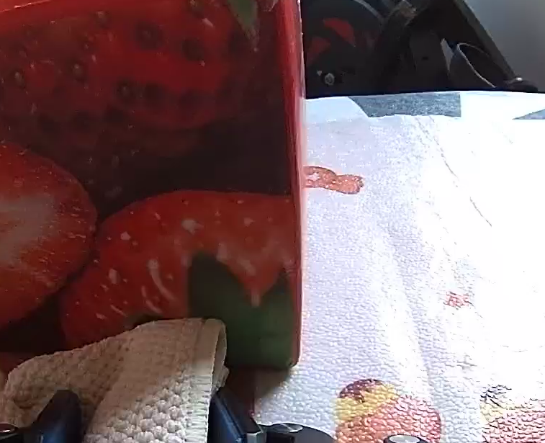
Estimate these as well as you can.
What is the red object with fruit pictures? It looks like a box or container printed with strawberries.
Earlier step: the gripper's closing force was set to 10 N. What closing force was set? 10 N
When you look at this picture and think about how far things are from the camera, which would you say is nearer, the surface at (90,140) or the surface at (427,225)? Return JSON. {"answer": "surface at (90,140)"}
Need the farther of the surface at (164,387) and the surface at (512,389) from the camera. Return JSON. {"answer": "surface at (512,389)"}
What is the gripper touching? It appears to be holding a cream-coloured, textured cloth.
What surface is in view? A white, textured covering with a red and yellow printed pattern.
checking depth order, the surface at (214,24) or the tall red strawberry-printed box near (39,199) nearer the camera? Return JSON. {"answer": "surface at (214,24)"}
